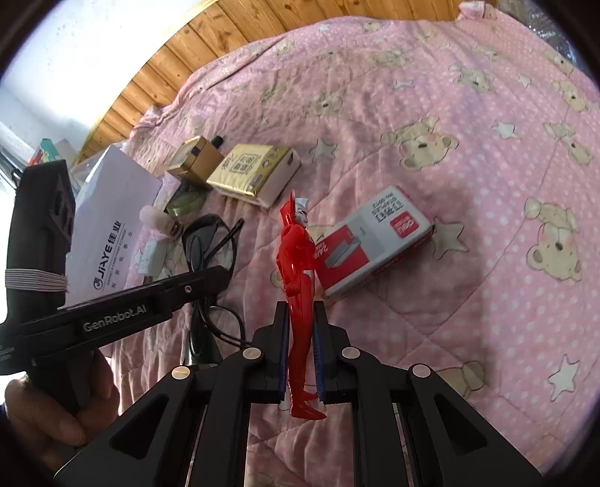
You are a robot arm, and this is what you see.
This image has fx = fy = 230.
From where the picture was taken, pixel (x=237, y=346) is about 15.0 cm away.
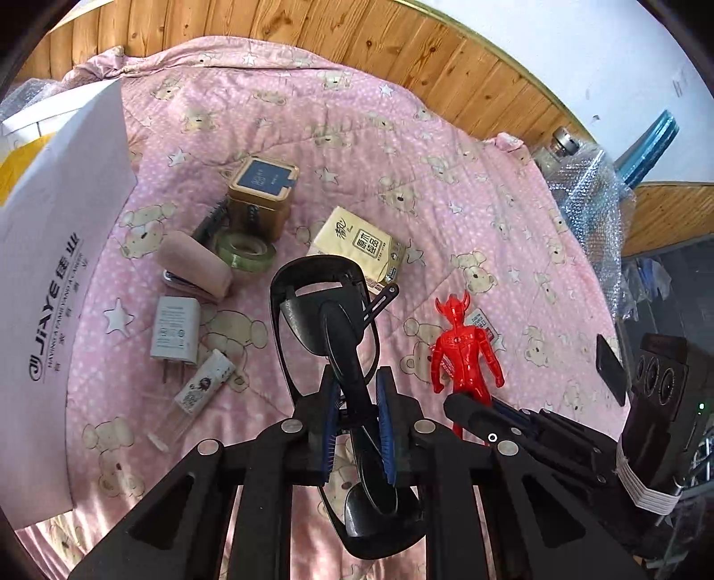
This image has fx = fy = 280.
From where the picture was taken, pixel (x=488, y=123) is about 48.0 cm away.
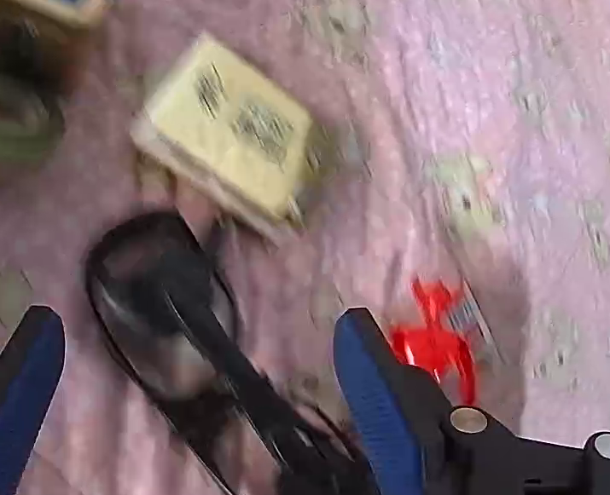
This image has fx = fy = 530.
From where the picture was taken, pixel (x=66, y=128) is about 18.2 cm away.
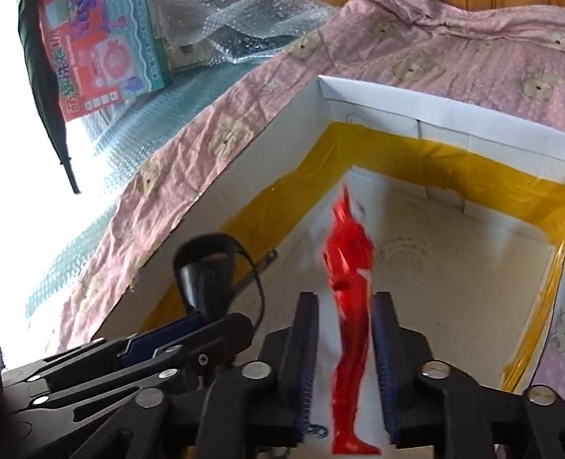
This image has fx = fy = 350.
From where the picture was taken, pixel (x=338, y=269) is about 11.1 cm away.
